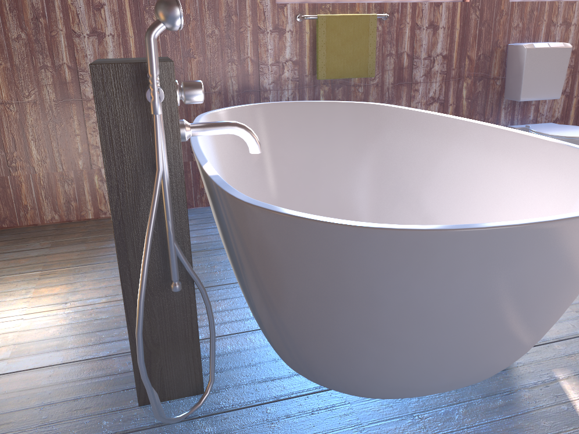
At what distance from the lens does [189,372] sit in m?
1.50

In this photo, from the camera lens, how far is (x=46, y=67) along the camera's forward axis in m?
2.73

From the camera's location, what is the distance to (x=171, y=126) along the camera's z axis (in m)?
1.26

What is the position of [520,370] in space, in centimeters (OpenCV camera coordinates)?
(72, 48, 161)

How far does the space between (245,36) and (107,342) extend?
1.91 m

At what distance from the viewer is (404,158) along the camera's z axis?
8.12ft

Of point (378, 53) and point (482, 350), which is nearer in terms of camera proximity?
point (482, 350)

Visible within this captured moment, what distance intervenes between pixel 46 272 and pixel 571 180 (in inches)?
84.9

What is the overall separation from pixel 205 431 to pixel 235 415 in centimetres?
10

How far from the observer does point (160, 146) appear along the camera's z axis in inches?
46.9

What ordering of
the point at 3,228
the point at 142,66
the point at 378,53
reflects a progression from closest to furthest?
the point at 142,66 → the point at 3,228 → the point at 378,53

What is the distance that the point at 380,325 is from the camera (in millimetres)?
1167

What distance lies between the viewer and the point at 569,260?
3.69ft

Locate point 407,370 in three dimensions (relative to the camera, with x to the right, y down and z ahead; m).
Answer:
(0.29, 0.38, 1.28)

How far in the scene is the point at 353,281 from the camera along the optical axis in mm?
1099

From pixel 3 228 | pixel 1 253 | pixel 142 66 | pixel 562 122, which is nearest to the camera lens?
pixel 142 66

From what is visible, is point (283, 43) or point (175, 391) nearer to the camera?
point (175, 391)

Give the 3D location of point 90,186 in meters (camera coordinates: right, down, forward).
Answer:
(-1.15, -0.18, 2.99)

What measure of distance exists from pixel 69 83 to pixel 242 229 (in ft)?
6.64

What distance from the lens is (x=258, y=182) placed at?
268cm

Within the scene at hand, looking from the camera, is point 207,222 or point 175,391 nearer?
point 175,391

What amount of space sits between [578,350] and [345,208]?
130 centimetres

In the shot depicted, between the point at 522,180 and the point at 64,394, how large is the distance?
1.66 meters
